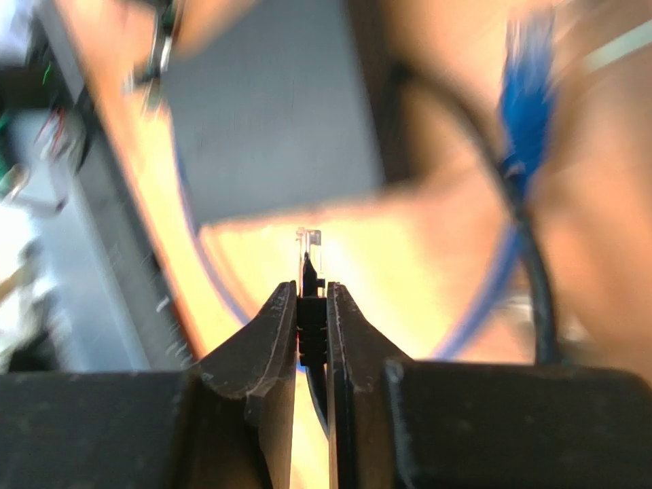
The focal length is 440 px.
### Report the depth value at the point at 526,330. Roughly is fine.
Approximately 16 centimeters

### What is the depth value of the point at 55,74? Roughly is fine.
Approximately 49 centimeters

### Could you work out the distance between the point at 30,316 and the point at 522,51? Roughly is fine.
Approximately 105 centimeters

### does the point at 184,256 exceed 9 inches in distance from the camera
Yes

